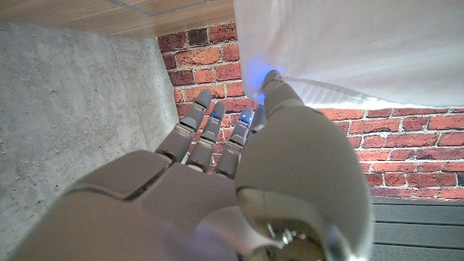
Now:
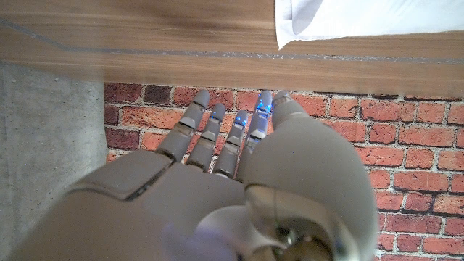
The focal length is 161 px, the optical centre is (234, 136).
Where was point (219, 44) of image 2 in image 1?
out of view
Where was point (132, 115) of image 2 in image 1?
[184, 58]
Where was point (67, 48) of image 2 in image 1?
[152, 15]
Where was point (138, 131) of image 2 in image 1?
[191, 70]
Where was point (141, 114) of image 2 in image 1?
[189, 56]
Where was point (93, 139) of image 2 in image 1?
[161, 83]
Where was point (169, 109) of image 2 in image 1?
[208, 47]
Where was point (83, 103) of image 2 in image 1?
[148, 57]
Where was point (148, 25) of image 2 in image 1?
out of view
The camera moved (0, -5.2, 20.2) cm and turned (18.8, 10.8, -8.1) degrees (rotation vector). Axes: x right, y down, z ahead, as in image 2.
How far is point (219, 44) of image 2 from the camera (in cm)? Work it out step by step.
Match in image 1: out of view, so can't triangulate
Depth ≈ 22.1 cm
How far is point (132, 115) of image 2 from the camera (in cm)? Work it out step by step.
Match in image 1: (184, 58)
Lens distortion: small, but non-square pixels can throw off triangulation
Depth ≈ 51.1 cm
